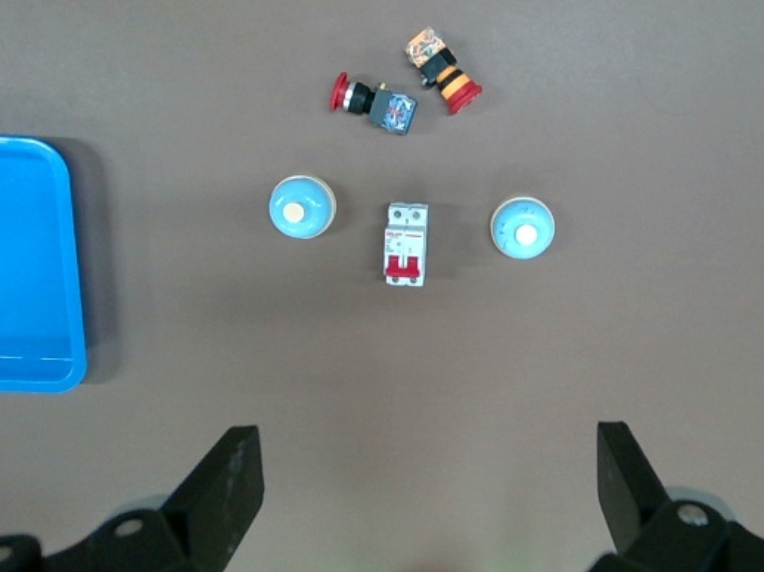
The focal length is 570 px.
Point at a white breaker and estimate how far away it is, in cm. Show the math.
Position in the image: (406, 243)
Opposite edges: (403, 287), (407, 204)
Apparent size = sqrt((407 - 403)**2 + (287 - 204)**2) = 83 px
Actual size ~ 7.8 cm
Depth = focal length * actual size / apparent size = 570 * 7.8 / 83 = 53.6 cm
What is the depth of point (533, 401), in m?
0.625
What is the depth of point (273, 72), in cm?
55.2
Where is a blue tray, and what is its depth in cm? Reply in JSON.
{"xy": [28, 266], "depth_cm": 58.7}
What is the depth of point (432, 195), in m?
0.578
